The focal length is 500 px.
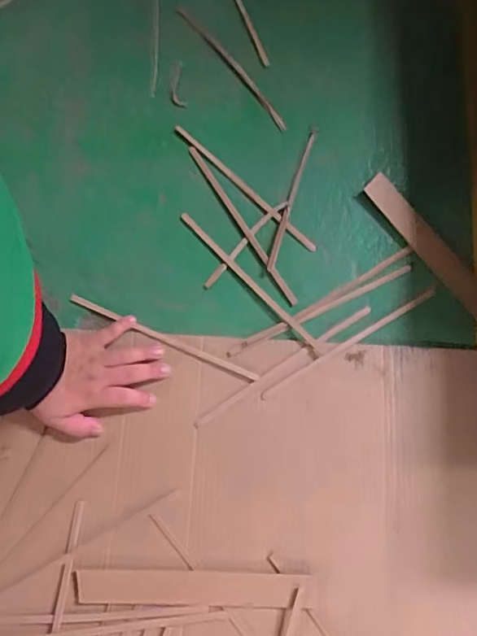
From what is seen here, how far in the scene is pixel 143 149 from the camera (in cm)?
66.7

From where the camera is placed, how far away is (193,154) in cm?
65.0

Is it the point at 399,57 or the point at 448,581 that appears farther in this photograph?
the point at 399,57

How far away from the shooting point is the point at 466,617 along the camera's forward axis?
0.506 meters

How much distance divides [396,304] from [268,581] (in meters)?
0.335

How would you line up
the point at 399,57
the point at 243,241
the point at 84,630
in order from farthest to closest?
the point at 399,57, the point at 243,241, the point at 84,630

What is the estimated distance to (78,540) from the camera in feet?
1.728

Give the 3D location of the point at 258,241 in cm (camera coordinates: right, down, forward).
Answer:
(2.4, -9.4, 61.8)

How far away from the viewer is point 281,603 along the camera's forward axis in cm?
51.2

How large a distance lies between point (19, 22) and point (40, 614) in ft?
3.019

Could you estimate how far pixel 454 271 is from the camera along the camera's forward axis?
0.604 meters

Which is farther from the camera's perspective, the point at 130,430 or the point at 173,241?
the point at 173,241

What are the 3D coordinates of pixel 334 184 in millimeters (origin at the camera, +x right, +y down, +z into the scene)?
(116, -161, 605)

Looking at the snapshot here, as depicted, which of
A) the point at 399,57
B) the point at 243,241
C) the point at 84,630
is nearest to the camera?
the point at 84,630

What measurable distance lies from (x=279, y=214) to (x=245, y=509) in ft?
1.126

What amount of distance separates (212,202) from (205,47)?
9.54 inches

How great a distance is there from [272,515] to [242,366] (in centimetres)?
16.2

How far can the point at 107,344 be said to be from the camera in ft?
1.859

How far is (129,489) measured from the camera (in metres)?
0.543

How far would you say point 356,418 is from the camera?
56.2 centimetres

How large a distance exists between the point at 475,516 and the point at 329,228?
1.196 ft

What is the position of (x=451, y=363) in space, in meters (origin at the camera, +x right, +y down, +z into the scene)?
(0.244, 0.052, 0.578)
